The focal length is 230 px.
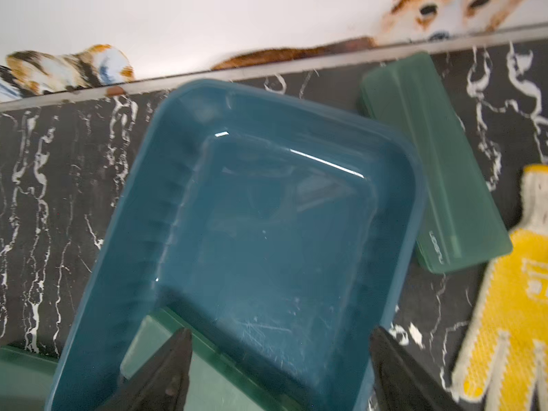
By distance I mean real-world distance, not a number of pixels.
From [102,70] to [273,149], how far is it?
0.960 feet

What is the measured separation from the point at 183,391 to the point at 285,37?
325mm

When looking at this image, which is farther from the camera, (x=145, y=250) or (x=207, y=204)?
(x=207, y=204)

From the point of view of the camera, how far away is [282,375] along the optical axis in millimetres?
231

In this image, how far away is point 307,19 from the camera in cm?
26.0

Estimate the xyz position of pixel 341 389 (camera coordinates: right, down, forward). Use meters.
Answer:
(0.058, 0.146, 0.193)

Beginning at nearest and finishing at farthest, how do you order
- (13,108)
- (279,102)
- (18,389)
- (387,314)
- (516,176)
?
1. (387,314)
2. (279,102)
3. (516,176)
4. (18,389)
5. (13,108)

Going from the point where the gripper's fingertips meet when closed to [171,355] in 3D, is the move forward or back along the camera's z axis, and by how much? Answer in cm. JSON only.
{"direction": "back", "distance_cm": 1.8}

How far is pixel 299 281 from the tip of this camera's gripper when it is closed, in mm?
152

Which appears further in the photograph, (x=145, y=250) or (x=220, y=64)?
(x=220, y=64)

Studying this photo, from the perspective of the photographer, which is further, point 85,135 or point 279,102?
point 85,135

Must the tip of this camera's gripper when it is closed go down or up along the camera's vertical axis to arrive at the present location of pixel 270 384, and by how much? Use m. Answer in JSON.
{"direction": "down", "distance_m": 0.114}

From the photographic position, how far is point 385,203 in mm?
226

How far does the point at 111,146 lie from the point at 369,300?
1.207 feet

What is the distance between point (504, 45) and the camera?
0.778ft

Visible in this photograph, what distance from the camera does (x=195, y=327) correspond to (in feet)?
0.83

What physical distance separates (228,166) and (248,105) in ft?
0.24

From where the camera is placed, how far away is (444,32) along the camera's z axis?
0.26 m

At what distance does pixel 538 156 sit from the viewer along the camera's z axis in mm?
216

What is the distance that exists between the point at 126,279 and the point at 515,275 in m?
0.37

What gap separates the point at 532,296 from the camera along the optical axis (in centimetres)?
19.7

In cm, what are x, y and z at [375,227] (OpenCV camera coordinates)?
(10.3, 2.1, 22.8)

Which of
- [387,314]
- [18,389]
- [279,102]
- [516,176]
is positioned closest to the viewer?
[387,314]

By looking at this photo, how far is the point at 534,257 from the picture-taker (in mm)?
199

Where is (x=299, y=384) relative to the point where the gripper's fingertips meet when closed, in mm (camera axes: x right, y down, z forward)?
(22, 115, 132)

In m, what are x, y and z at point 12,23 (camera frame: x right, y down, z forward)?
(-0.323, -0.210, 0.298)
